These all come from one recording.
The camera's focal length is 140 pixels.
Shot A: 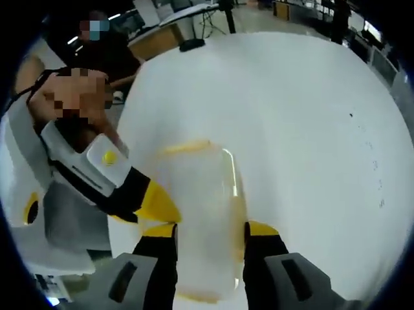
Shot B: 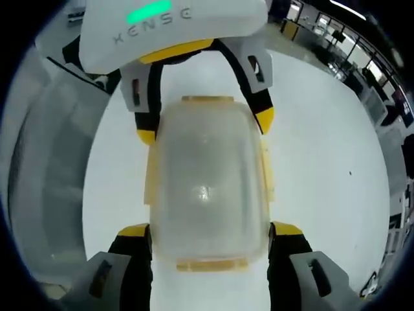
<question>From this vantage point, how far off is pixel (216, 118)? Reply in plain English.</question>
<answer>Close to 6.0 in.</answer>
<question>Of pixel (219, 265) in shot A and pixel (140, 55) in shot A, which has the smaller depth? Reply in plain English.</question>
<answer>The closer one is pixel (219, 265) in shot A.</answer>
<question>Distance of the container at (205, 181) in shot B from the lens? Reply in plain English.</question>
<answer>Depth: 5.4 in.</answer>
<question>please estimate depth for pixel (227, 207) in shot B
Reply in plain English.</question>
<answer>5.0 in, roughly.</answer>
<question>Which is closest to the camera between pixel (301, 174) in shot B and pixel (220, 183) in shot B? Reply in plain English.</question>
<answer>pixel (220, 183) in shot B</answer>
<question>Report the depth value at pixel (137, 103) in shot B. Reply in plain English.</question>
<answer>Somewhere near 4.0 in.</answer>
